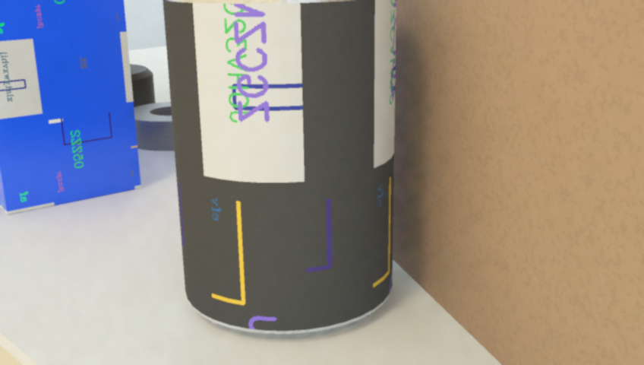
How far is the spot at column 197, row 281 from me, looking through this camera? 242 mm.
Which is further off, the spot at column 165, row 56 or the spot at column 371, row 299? The spot at column 165, row 56.
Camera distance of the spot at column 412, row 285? 273 mm.
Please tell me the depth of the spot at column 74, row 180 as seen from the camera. 368 mm.
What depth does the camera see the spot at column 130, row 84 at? 374 mm.
